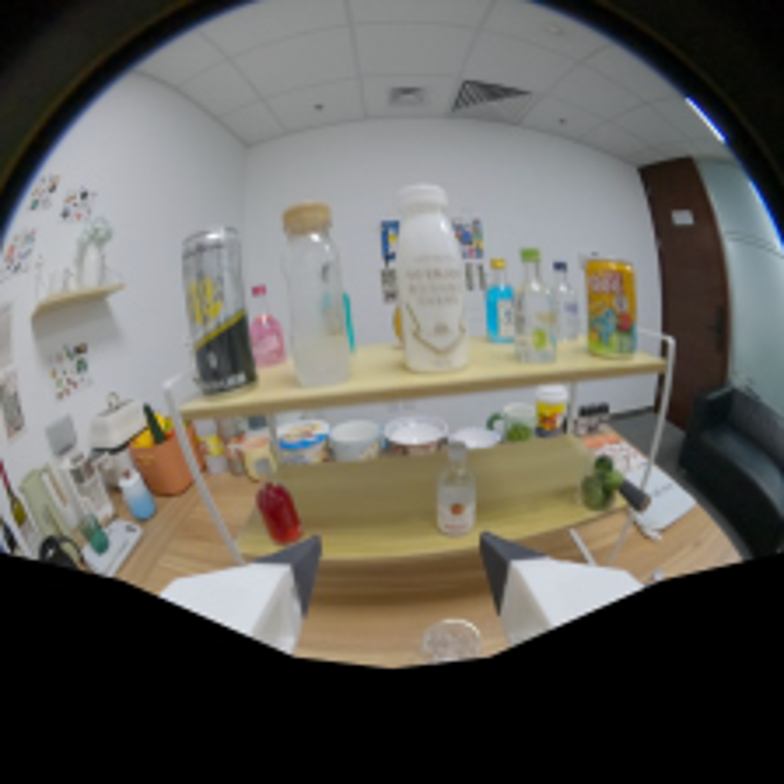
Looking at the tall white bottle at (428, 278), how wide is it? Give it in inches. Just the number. 2.0
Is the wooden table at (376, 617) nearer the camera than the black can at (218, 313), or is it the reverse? black can
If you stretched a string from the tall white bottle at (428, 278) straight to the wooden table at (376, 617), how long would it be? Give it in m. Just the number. 0.412
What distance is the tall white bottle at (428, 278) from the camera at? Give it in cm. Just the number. 20.8
